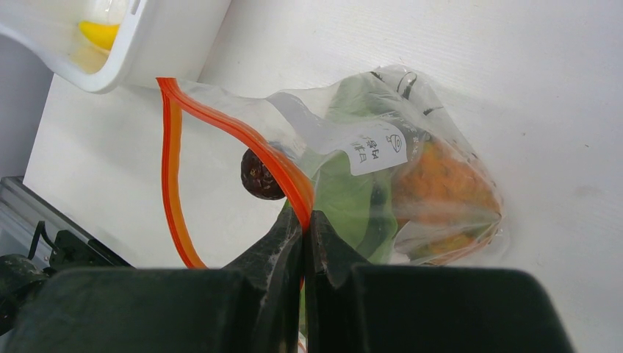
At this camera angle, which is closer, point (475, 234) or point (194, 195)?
point (475, 234)

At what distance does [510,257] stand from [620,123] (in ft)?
0.51

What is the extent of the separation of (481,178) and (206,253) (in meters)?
0.35

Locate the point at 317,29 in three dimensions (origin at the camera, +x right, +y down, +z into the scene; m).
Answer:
(0.011, -0.177, 0.383)

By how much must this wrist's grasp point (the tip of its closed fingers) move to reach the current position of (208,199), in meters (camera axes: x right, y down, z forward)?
(-0.137, 0.016, 0.290)

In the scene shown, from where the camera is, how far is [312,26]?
1.262 feet

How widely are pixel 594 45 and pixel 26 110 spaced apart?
0.84 m

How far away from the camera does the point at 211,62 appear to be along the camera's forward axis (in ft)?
1.43

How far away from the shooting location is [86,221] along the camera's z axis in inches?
20.80

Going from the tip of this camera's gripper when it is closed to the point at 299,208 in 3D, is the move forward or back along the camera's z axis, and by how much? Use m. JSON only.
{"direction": "back", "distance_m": 0.025}

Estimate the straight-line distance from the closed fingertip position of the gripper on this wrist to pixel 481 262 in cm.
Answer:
25.6

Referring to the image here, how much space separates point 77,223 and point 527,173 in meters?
0.66

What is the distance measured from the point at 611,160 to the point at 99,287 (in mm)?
390

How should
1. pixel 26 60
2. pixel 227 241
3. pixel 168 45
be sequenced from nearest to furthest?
pixel 168 45 → pixel 227 241 → pixel 26 60

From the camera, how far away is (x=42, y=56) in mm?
344

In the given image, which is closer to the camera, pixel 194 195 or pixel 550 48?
pixel 550 48

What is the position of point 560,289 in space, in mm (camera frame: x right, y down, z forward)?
(239, 108, 297)

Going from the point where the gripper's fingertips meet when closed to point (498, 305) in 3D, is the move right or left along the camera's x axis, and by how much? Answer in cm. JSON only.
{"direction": "right", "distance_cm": 2.1}

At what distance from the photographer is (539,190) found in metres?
0.30

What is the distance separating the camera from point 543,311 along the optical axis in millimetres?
31

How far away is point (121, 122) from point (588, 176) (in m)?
0.60

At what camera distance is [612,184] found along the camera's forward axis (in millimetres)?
285

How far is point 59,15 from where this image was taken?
477 millimetres

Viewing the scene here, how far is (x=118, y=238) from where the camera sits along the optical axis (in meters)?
0.50

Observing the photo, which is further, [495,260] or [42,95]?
[42,95]

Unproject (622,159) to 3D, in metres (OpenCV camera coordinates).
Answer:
(0.282, -0.014, 0.282)

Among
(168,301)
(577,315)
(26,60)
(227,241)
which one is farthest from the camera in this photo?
(26,60)
